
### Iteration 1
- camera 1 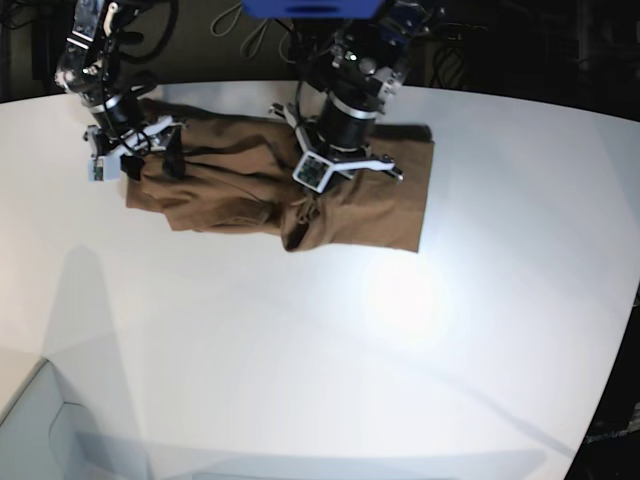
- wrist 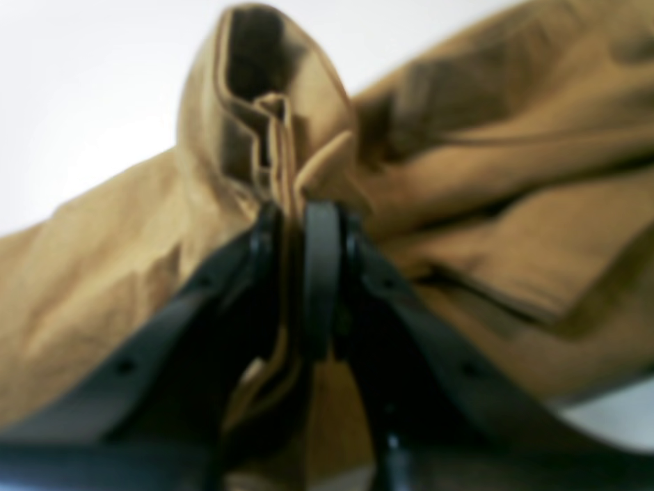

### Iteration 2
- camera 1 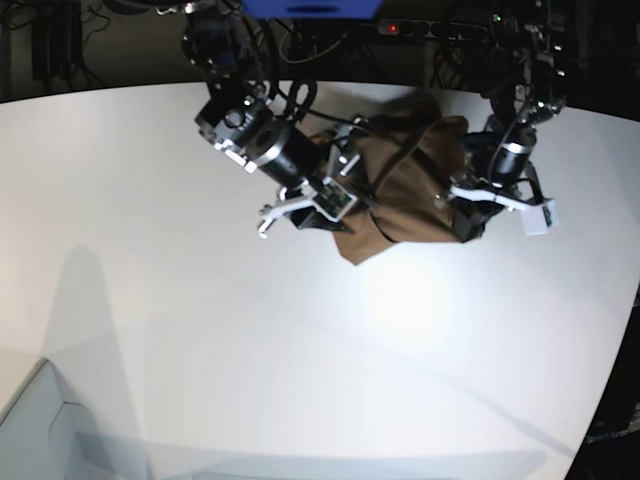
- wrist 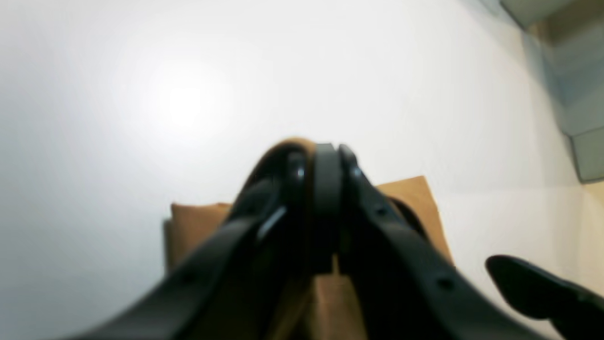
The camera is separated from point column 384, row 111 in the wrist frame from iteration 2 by 31.5 centimetres.
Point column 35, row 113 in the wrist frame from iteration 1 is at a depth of 21.8 centimetres.
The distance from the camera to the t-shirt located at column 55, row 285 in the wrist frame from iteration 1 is 16.9 centimetres.
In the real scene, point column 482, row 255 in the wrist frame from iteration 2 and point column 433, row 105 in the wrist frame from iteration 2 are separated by 17.9 centimetres, point to point.
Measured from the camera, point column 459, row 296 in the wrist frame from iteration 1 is 15.0 centimetres away.
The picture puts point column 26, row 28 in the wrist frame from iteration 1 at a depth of 24.7 centimetres.
